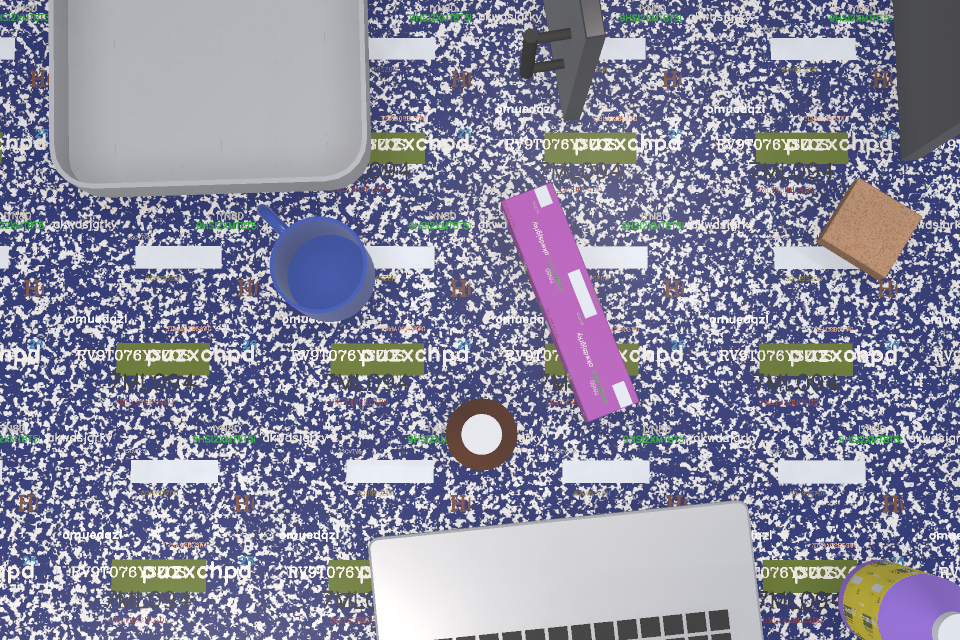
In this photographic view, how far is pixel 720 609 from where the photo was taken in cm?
110.9

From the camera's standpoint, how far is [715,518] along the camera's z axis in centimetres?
111.5

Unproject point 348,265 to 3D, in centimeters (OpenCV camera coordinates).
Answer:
(-11.1, -4.6, 114.1)

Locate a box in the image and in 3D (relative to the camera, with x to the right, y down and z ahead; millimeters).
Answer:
[869, 229], at (325, -76, 1125)

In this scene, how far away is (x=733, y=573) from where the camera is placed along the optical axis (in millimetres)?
1112

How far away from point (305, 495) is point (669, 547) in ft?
1.00

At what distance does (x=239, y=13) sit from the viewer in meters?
1.16

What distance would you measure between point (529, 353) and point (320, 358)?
0.580 feet

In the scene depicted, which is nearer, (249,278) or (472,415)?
(472,415)

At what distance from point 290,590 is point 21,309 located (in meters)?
0.33

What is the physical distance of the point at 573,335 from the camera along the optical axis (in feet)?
3.61

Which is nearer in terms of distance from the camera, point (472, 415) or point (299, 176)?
point (472, 415)

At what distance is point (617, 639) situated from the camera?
1107 mm

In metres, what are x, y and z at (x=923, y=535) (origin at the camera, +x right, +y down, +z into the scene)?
(0.371, 0.180, 1.126)

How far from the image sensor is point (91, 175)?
114.8 centimetres

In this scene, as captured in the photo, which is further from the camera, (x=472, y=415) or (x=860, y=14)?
(x=860, y=14)

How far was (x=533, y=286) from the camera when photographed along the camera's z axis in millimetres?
1119

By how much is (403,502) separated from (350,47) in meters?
0.39
